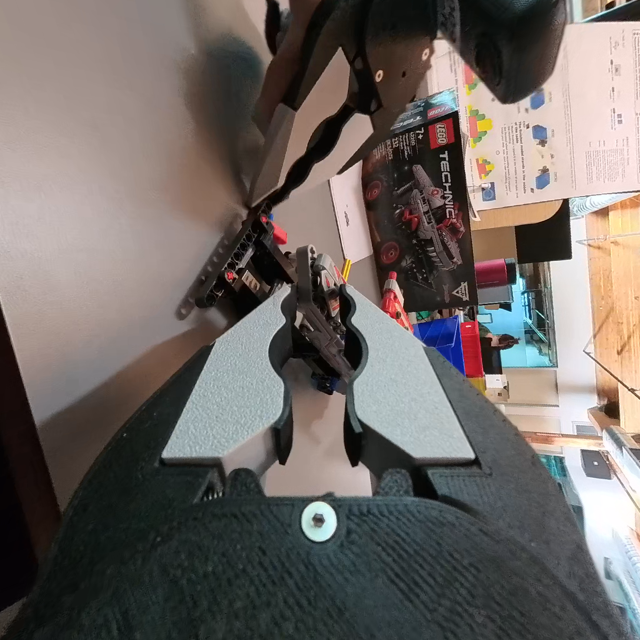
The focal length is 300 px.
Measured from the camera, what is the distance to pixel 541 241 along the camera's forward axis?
4.810 ft

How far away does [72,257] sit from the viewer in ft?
0.367

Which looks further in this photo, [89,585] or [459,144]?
[459,144]

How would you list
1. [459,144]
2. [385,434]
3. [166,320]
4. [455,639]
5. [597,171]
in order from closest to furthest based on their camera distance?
1. [455,639]
2. [385,434]
3. [166,320]
4. [459,144]
5. [597,171]

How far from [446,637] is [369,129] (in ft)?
0.810

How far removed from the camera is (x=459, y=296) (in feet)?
1.453

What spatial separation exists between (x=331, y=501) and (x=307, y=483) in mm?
214

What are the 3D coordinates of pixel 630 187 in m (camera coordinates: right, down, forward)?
(0.558, -0.239, 0.534)

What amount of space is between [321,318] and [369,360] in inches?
2.69

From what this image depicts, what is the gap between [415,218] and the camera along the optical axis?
0.435 metres

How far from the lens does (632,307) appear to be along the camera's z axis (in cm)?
497.5

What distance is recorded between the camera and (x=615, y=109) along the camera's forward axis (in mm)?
515

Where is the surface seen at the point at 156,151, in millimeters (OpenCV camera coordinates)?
(-82, -84, 146)

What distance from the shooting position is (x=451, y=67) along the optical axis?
0.488 meters

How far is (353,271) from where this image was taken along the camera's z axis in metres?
0.384

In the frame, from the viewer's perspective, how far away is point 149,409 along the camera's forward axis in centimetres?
7.3

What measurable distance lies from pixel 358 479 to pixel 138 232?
1.059 ft

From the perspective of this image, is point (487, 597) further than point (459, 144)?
No

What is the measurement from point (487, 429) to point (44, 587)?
0.281 feet

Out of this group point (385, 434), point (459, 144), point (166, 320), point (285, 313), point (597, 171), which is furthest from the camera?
point (597, 171)

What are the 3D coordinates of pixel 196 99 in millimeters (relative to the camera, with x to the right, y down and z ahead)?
(-73, -130, 172)

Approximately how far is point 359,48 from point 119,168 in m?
0.148

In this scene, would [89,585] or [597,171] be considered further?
[597,171]
